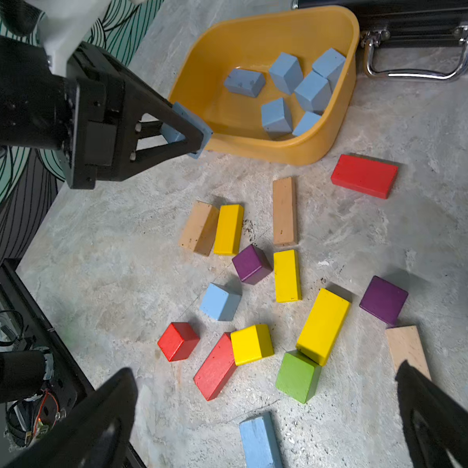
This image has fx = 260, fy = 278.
Which word wrongly describes where the red wooden block at (x=361, y=175) is relative to the blue cube at (x=286, y=72), left or right?
left
Suppose the blue cube at (x=286, y=72) is to be moved into the red wooden block at (x=361, y=175)'s column of the photo. Is the needed shift toward the left?
no
